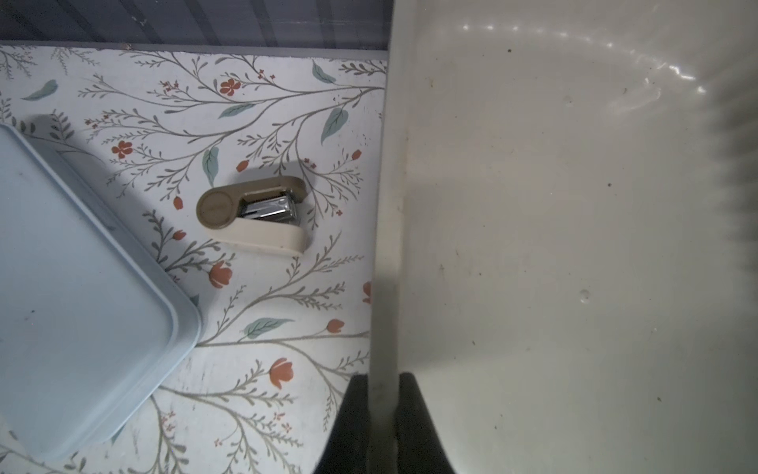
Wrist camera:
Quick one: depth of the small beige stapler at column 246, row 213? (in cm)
17.2 cm or so.
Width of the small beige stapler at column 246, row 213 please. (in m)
Probably around 0.041 m.
